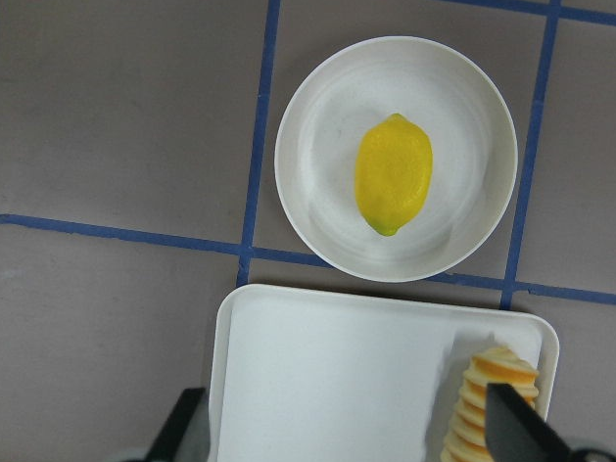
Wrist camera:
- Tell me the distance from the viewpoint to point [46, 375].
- 41.9 centimetres
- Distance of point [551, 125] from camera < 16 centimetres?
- no
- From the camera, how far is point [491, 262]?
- 40.5 centimetres
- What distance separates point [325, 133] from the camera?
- 38.8 centimetres
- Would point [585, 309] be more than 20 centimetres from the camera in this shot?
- yes
